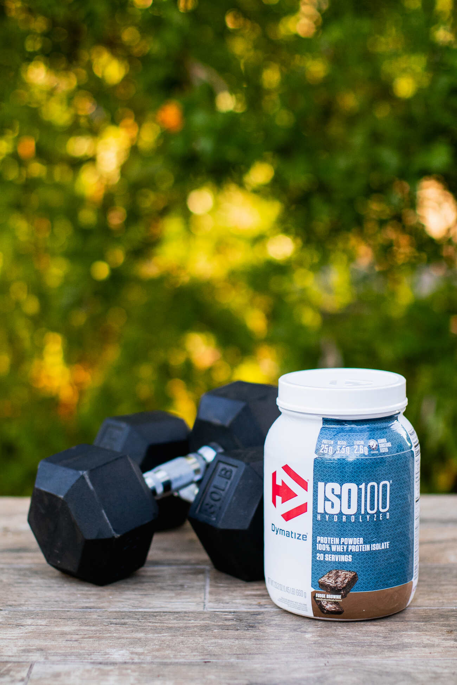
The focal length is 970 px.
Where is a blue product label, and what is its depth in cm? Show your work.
Location: (362, 507)
Endpoints: (358, 591), (366, 421)
Apparent size = √((366 - 358)² + (591 - 421)²) = 170 px
Real size ≈ 14.7 cm
Depth = focal length × real size / apparent size = 970 × 14.7 / 170 = 83.9 cm
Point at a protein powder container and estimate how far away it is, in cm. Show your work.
Location: (342, 496)
Endpoints: (340, 619), (342, 369)
Apparent size = √((342 - 340)² + (619 - 369)²) = 250 px
Real size ≈ 21.9 cm
Depth = focal length × real size / apparent size = 970 × 21.9 / 250 = 85.0 cm
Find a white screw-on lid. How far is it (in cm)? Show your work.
Location: (343, 392)
Endpoints: (279, 390), (405, 393)
Apparent size = √((405 - 279)² + (393 - 390)²) = 126 px
Real size ≈ 11.0 cm
Depth = focal length × real size / apparent size = 970 × 11.0 / 126 = 84.7 cm
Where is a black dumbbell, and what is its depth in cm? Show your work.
Location: (123, 503)
Endpoints: (39, 544), (277, 414)
Apparent size = √((277 - 39)² + (544 - 414)²) = 271 px
Real size ≈ 26.4 cm
Depth = focal length × real size / apparent size = 970 × 26.4 / 271 = 94.5 cm
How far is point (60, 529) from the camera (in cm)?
92.5
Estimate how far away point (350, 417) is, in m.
0.83
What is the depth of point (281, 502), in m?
0.86
